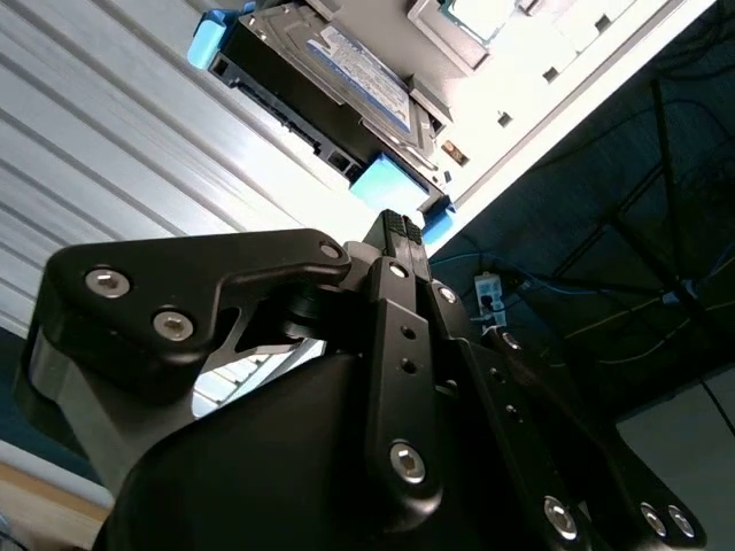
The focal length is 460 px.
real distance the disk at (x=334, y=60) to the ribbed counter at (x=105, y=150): 23.3 centimeters
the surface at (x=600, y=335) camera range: 142.3 centimeters
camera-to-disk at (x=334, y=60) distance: 20.4 centimeters
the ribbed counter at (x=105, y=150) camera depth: 34.5 centimeters
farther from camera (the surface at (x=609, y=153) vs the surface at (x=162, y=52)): the surface at (x=609, y=153)
